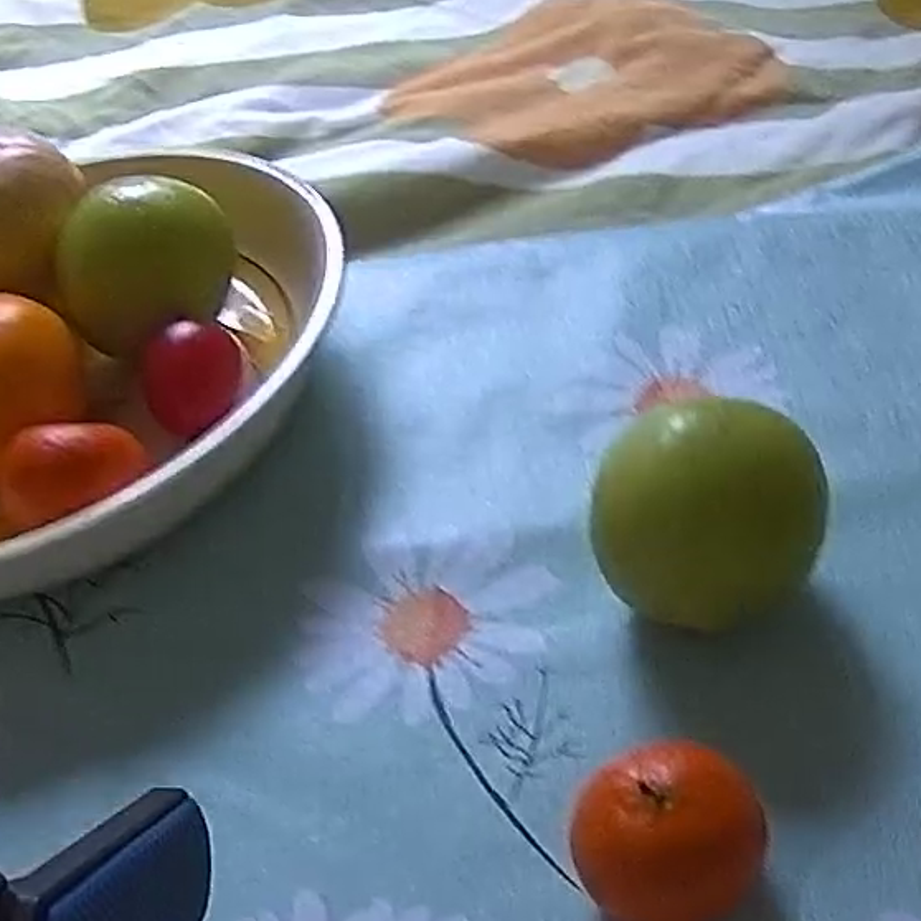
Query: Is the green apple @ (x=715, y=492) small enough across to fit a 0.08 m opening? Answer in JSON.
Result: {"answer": true}
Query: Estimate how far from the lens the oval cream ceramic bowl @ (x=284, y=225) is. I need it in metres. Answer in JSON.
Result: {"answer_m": 0.367}
